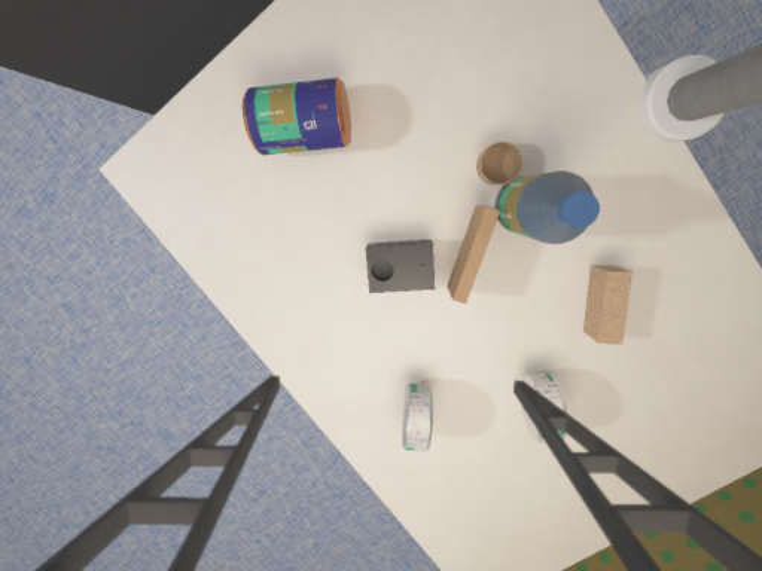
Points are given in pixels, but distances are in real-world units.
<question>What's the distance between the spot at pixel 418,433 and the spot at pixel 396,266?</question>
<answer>20.6 cm</answer>
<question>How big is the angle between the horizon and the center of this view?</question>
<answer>77 degrees</answer>
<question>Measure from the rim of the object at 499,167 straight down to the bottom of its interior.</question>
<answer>2.7 cm</answer>
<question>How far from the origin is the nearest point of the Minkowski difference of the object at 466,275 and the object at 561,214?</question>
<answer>0.8 cm</answer>
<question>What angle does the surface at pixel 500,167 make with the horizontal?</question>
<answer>0 degrees</answer>
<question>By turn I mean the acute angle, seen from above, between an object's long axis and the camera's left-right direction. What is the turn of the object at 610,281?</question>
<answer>90 degrees</answer>
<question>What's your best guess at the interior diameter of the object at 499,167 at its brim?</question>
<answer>4.6 cm</answer>
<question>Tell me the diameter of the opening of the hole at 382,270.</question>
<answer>2.7 cm</answer>
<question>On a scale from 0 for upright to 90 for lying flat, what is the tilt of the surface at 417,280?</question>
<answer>90 degrees</answer>
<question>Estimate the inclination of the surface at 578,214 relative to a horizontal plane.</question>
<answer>0 degrees</answer>
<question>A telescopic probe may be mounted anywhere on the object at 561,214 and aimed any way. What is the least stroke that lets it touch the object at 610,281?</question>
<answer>8.4 cm</answer>
